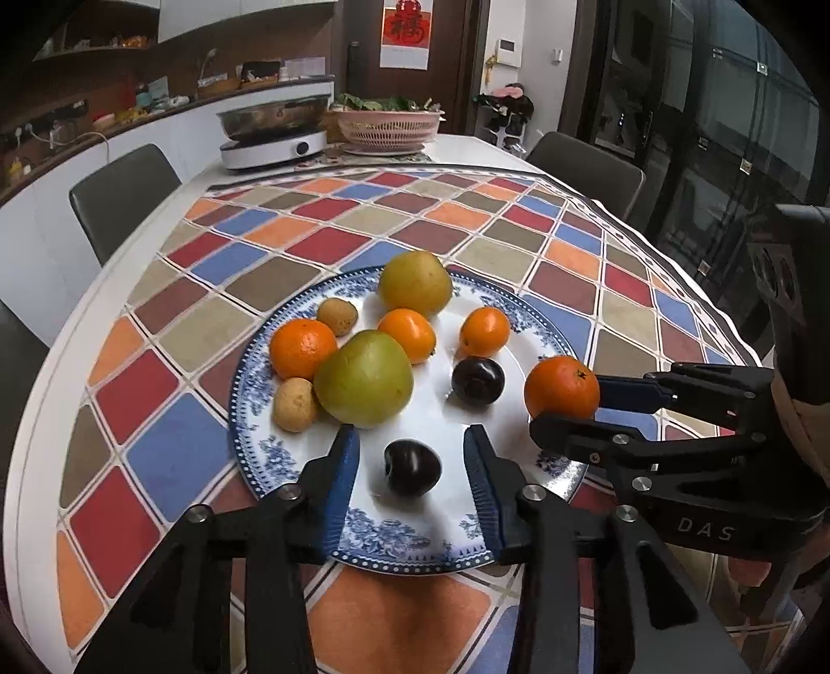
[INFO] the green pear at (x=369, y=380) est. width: 4.7 cm
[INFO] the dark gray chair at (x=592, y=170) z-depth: 57.4 cm
